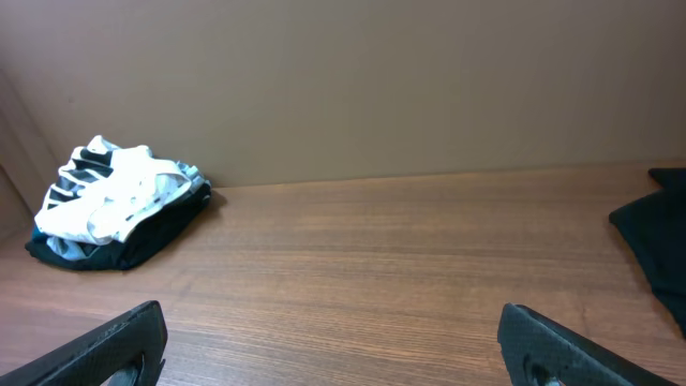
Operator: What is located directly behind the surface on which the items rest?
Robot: A plain, upright, brownish wall or panel stands behind the surface.
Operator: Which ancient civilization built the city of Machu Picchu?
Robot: The Inca civilization
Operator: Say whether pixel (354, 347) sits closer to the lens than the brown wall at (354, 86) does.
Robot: Yes.
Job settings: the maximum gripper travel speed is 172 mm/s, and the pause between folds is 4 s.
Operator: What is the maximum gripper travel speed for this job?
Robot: 172 mm/s
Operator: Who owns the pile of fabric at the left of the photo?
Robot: The photo does not show who owns the fabric, so this cannot be determined.
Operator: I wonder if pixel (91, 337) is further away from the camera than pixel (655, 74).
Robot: No.
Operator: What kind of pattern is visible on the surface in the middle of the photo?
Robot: It has a wood-grain pattern of fine lines.
